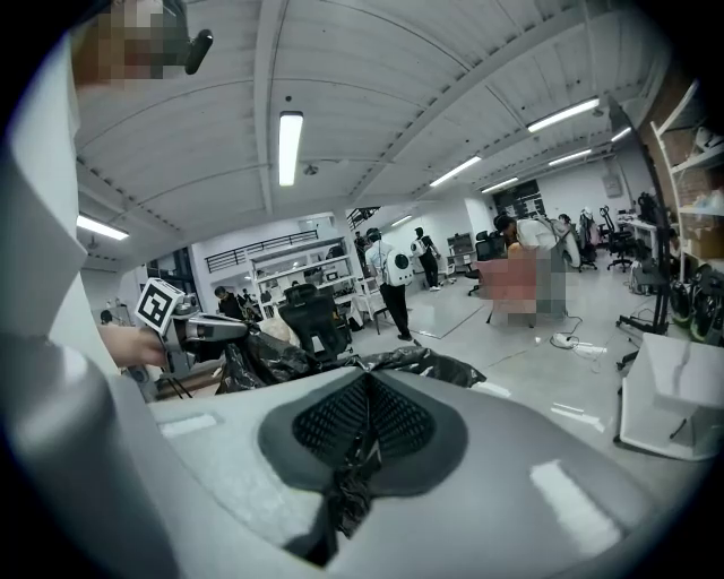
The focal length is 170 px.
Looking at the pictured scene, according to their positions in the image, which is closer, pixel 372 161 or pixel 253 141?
pixel 253 141

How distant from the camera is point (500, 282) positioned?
1.66 m

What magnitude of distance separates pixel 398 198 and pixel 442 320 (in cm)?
367.0

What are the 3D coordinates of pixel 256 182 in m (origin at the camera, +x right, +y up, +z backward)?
(-1.737, 1.655, -2.230)

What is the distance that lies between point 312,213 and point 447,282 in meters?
4.22

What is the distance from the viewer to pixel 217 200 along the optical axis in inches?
86.45

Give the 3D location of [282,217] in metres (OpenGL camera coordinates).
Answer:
(-1.783, 1.475, -3.354)

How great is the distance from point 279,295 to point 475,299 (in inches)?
146.07

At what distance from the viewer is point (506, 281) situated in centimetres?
159.9

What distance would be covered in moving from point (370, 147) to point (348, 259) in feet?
7.28

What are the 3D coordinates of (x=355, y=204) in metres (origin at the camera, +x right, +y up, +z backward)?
(-0.220, 2.030, -4.008)

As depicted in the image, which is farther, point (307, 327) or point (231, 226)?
point (231, 226)

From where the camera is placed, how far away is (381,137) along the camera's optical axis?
2071 millimetres

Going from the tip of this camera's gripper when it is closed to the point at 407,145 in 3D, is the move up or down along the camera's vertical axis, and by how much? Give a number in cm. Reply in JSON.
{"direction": "up", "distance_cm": 213.3}

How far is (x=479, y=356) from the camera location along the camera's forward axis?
4.819ft

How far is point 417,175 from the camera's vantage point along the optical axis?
11.964 ft

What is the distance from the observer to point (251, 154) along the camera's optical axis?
1.61m

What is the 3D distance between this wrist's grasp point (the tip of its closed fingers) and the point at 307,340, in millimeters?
1678

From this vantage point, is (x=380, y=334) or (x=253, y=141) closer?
(x=253, y=141)

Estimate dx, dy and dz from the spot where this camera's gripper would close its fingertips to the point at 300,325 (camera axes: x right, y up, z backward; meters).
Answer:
(-0.598, -0.318, -1.425)

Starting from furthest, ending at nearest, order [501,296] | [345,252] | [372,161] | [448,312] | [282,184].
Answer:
[345,252], [448,312], [372,161], [282,184], [501,296]

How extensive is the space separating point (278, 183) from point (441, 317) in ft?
11.84

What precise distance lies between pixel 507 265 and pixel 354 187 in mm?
3353

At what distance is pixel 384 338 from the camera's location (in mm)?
2581

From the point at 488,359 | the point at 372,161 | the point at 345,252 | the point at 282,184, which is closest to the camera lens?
the point at 488,359

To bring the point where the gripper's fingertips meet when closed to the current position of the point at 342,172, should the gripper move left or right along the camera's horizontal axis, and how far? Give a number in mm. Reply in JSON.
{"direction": "left", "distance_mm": 407}

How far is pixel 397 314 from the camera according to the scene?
237.1cm
